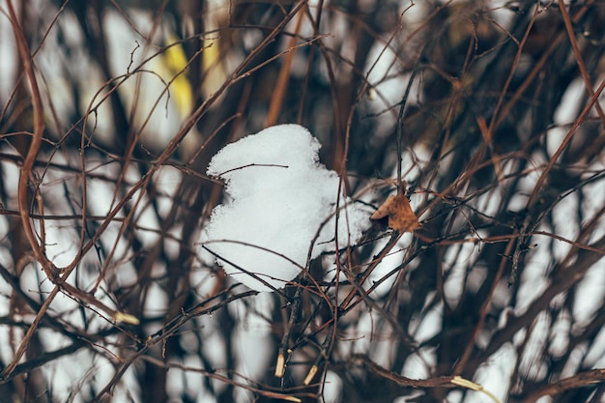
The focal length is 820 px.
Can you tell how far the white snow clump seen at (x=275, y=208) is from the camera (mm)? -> That's 557 mm.
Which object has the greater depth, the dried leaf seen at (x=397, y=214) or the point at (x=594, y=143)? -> The point at (x=594, y=143) is further away.
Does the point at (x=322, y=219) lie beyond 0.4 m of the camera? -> Yes.
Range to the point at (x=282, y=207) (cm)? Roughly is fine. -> The depth is 56 cm.
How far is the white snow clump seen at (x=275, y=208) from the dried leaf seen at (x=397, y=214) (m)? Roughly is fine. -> 0.09 m
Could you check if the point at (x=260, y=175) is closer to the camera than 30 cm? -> No.
